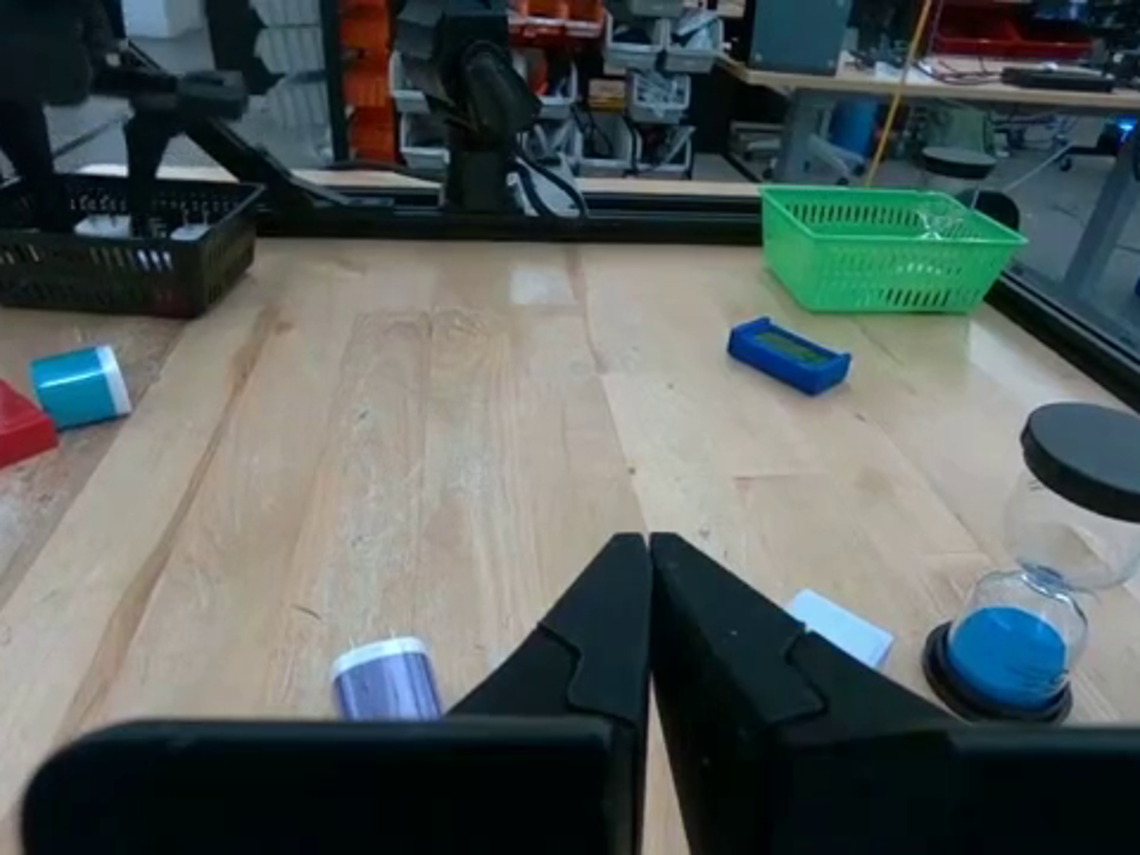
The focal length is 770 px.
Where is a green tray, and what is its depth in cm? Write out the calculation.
Position in the image: (875, 250)
Endpoints: (766, 247), (1010, 256)
Size in the image = √((1010 − 766)² + (256 − 247)²) = 244 px
Real size ≈ 15.8 cm
Distance = focal length × real size / size in the image = 770 × 15.8 / 244 = 49.9 cm
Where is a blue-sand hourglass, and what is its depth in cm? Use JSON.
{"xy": [1117, 478], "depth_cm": 20.0}
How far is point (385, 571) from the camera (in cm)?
29.4
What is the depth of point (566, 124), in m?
2.12
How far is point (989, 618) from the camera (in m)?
0.25
